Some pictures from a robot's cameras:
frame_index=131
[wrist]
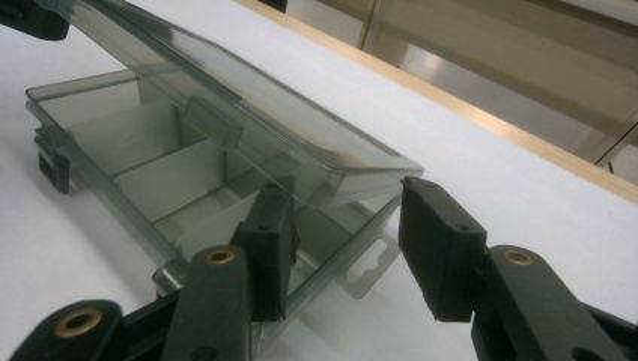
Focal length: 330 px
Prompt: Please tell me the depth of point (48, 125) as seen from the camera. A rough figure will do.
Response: 18 cm

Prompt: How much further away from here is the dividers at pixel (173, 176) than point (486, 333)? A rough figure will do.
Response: 11 cm

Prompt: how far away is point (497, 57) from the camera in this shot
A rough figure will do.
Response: 143 cm

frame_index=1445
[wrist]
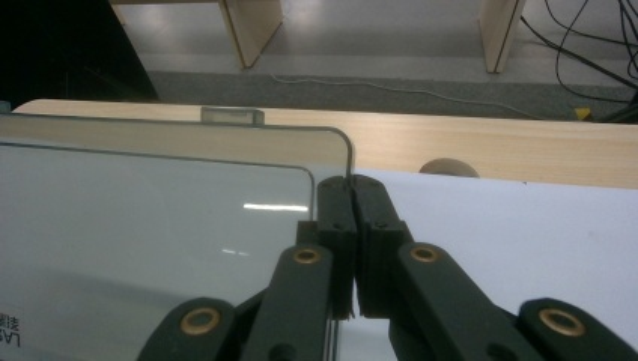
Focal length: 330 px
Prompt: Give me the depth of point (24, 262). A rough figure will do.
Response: 19 cm

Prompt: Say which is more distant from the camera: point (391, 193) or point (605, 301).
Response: point (391, 193)

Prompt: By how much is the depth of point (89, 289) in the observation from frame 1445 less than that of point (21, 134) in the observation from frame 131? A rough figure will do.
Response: 3 cm

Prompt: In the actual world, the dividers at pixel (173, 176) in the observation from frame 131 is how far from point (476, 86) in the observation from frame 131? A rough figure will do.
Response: 252 cm

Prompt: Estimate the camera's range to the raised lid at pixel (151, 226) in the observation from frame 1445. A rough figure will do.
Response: 19 cm

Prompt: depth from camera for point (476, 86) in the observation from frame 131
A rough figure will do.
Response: 229 cm

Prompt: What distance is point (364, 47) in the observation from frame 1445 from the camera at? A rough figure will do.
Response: 177 cm

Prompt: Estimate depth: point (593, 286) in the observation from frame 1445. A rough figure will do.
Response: 19 cm

